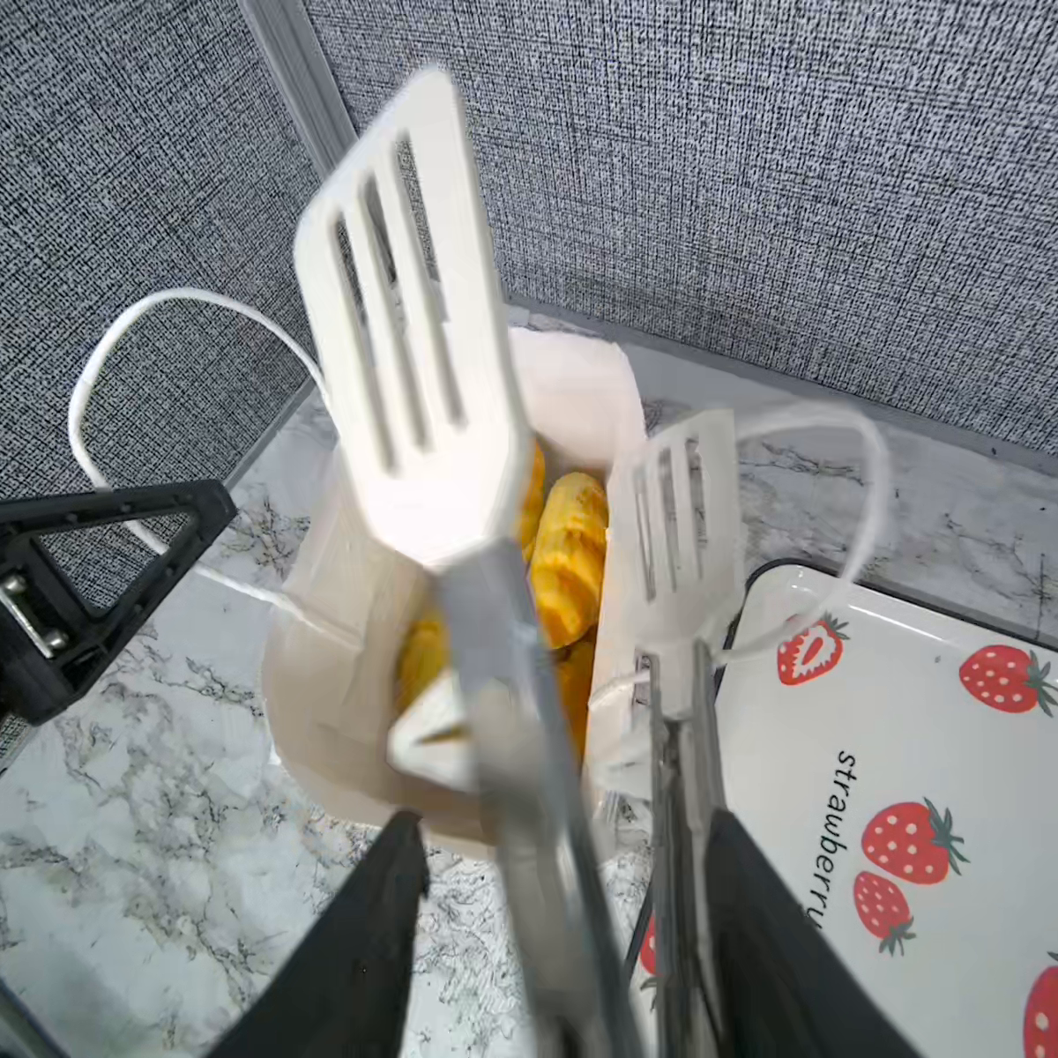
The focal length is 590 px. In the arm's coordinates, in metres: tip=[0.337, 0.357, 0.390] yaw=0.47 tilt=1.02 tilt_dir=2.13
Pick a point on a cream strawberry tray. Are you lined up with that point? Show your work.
Cream strawberry tray: pixel (924, 743)
Where the gripper would land, going straight down: (633, 883)
Error right in the picture ≈ 0.216 m
Error up in the picture ≈ 0.080 m
Picture right, in the arm's axes = (cos(yaw), sin(yaw)) = (cos(0.47), sin(0.47)) = (0.892, 0.453)
Picture up, in the arm's axes = (-sin(yaw), cos(yaw)) = (-0.453, 0.892)
Move = error right × picture right + error up × picture up = 0.216 × (0.892, 0.453) + 0.080 × (-0.453, 0.892) = (0.156, 0.169) m
Goal = tip + move = (0.337, 0.357) + (0.156, 0.169) = (0.493, 0.526) m
Length of the move = √(0.156² + 0.169²) = 0.230 m
Lined up (within 0.02 m)? 0.230 ≥ 0.02, so no
